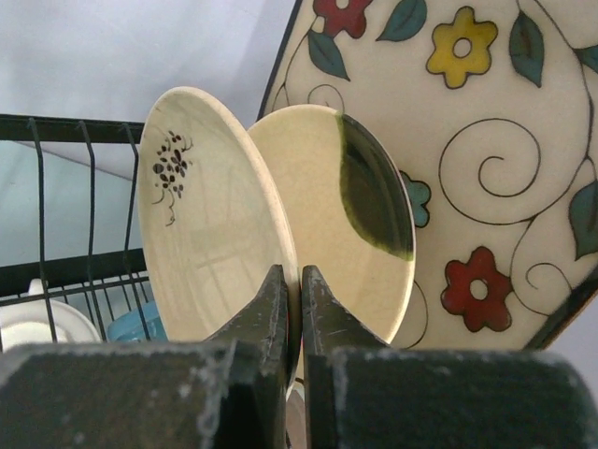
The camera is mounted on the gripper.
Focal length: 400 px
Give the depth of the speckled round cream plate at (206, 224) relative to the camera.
19.5 cm
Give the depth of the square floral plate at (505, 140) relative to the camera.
17.6 cm
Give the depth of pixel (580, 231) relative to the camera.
15.3 cm
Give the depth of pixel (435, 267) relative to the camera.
20.6 cm
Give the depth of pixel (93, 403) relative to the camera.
3.2 cm
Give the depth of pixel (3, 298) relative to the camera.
32.2 cm
